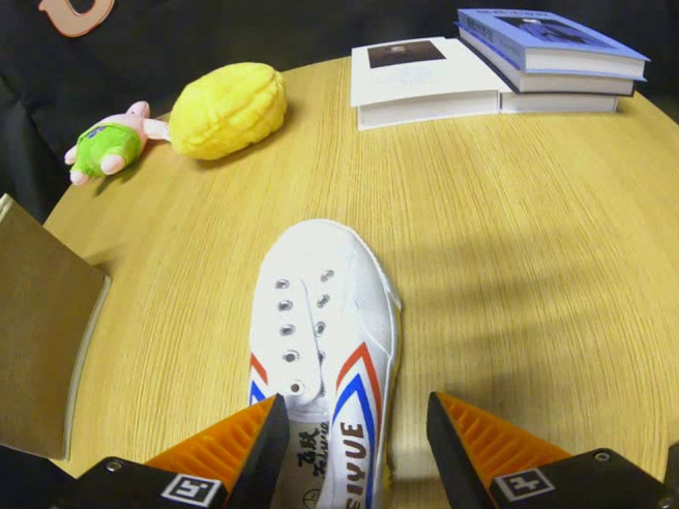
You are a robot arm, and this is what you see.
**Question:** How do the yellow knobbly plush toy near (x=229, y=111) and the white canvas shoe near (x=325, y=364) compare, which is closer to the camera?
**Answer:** The white canvas shoe is the nearer one.

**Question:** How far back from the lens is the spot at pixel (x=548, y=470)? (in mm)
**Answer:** 61 mm, roughly.

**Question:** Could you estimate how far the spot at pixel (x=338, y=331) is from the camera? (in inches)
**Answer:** Roughly 6.8 in from the viewpoint.

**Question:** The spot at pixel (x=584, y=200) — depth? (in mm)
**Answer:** Depth: 226 mm.

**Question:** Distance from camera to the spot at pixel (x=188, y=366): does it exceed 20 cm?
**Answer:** Yes

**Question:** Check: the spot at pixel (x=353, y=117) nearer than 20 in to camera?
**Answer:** Yes

